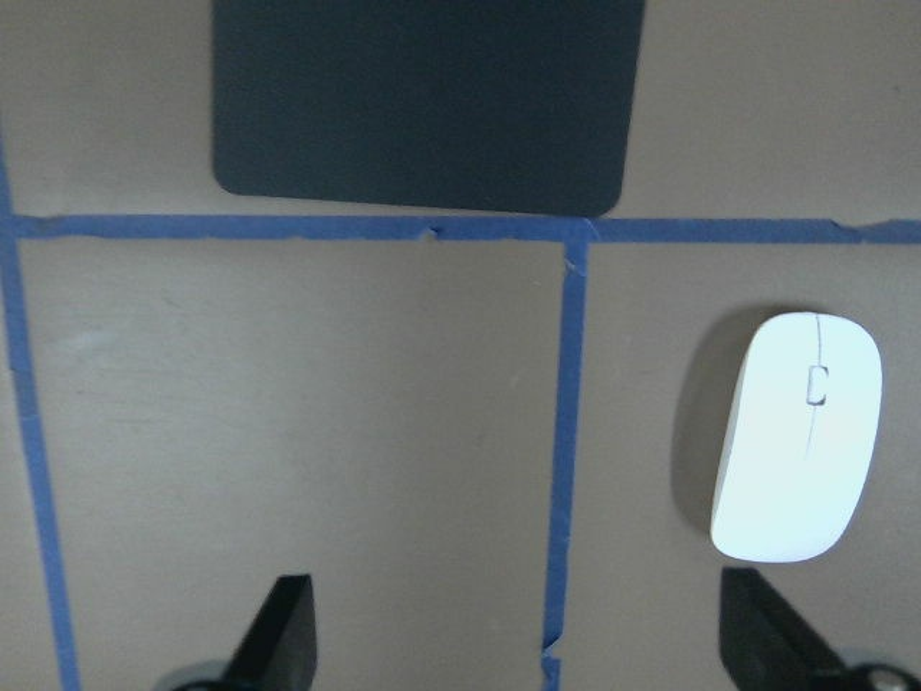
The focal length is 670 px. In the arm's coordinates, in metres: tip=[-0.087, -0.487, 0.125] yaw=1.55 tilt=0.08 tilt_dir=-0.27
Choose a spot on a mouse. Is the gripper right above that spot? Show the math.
Mouse: pixel (803, 416)
Where the gripper would land: (496, 420)
Gap right in the image ≈ 0.124 m
Gap up in the image ≈ 0.005 m
Image right, in the arm's axes = (cos(yaw), sin(yaw)) = (cos(1.55), sin(1.55)) = (0.021, 1.000)
Image up, in the arm's axes = (-sin(yaw), cos(yaw)) = (-1.000, 0.021)
Move = gap right × image right + gap up × image up = 0.124 × (0.021, 1.000) + 0.005 × (-1.000, 0.021) = (-0.002, 0.124) m
Goal = tip + move = (-0.087, -0.487) + (-0.002, 0.124) = (-0.089, -0.363) m
Distance to move = √((-0.002)² + 0.124²) = 0.124 m
Lined up (within 0.02 m)? 0.124 ≥ 0.02, so no
